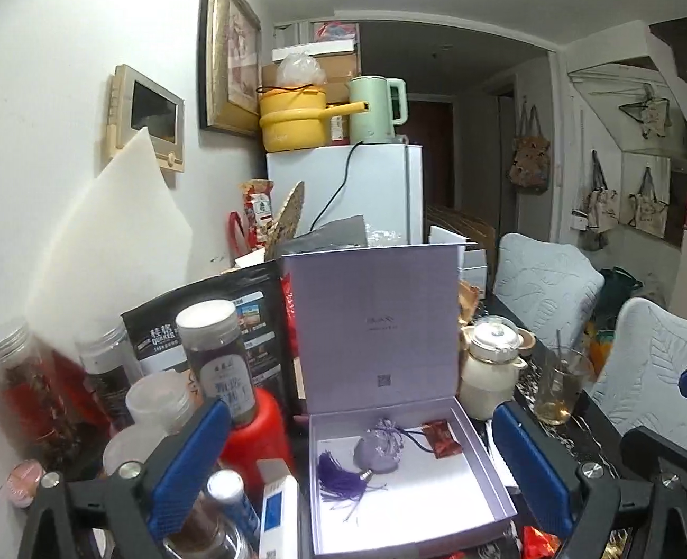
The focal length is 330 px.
How far does the camera sit from the white teapot at (492, 368), in cm? Leave out the unit.

42.0

Give me the depth of the tassel at (340, 477). Use cm. Leave out the unit.

38.0

In this image, which is closer: the spot at (470, 97) or the red bottle at (254, 442)?

red bottle at (254, 442)

which one closer to camera, the purple sachet at (377, 451) or the lilac gift box at (487, 485)?

lilac gift box

Where along the depth axis is the spot at (611, 313), counting from the camera, in cm? Leave out the unit.

156.8

Would the red wrapped candy at (442, 437) be more than 98 cm from the camera in this shot? (yes/no)

No.

Which is the closer of the two, the spot at (530, 286) or the spot at (560, 355)?

spot at (560, 355)

What is the distance between the camera and the spot at (257, 135), in cm? Leave out the unit.

105.0

